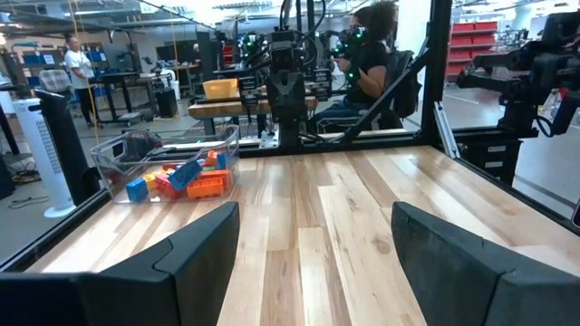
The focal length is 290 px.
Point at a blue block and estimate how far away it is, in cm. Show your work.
Pixel: (186, 173)
Edges: (173, 185), (198, 163)
Apparent size = sqrt((198 - 173)^2 + (185 - 163)^2) = 33 px
Actual size: about 5.9 cm
Distance = focal length * actual size / apparent size = 290 * 5.9 / 33 = 51.8 cm
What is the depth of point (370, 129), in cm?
81.3
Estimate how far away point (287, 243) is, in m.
0.401
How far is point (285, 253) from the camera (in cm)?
38.0
